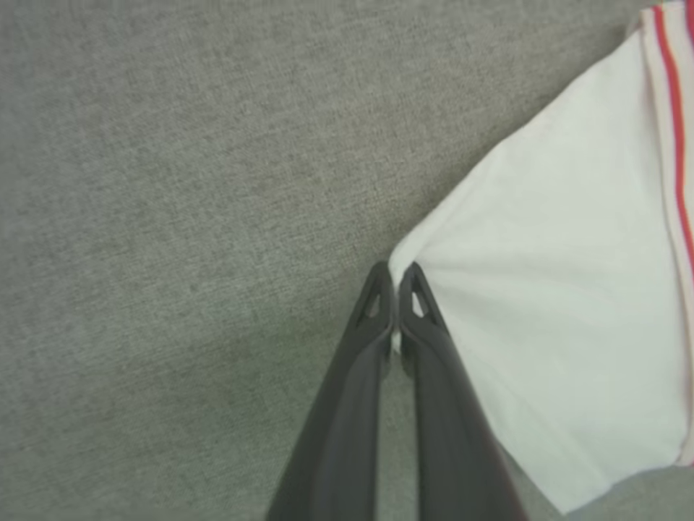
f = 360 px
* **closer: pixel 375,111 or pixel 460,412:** pixel 460,412
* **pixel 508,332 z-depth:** 11.5 centimetres
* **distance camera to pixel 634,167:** 11.0 centimetres
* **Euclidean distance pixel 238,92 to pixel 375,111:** 4.3 centimetres
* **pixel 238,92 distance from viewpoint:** 11.2 centimetres
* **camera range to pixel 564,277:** 11.3 centimetres
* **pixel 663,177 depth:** 11.0 centimetres
